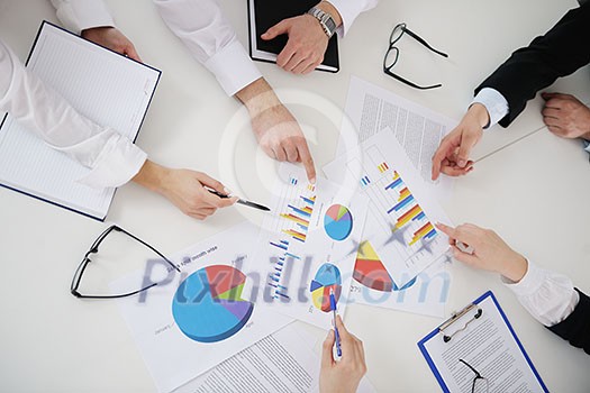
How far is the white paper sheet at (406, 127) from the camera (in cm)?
125.5
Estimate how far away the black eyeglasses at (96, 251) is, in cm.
97.1
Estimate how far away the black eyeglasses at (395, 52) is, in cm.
132.8
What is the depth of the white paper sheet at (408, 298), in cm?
114.2
